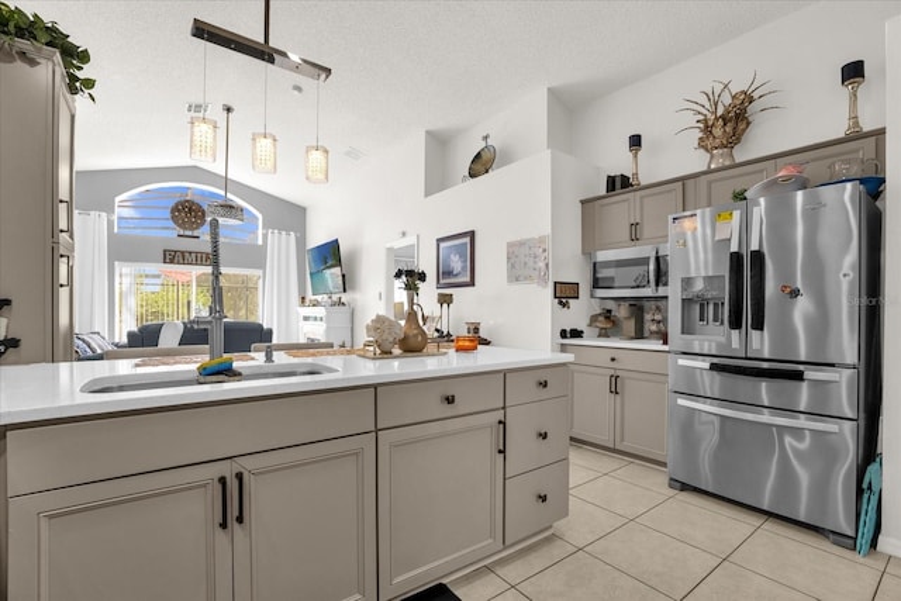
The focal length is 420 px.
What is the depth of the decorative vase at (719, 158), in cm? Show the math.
Endpoints: (708, 160), (735, 160)
Real span ≈ 19.4 cm
Apparent span = 735 - 708 = 27 px
Distance = focal length · real span / apparent span = 420 · 19.4 / 27 = 301.8 cm
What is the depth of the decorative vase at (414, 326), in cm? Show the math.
Endpoints: (414, 291), (404, 352)
Real span ≈ 29.9 cm
Apparent span = √((414 - 404)² + (352 - 291)²) = 62 px
Distance = focal length · real span / apparent span = 420 · 29.9 / 62 = 202.5 cm
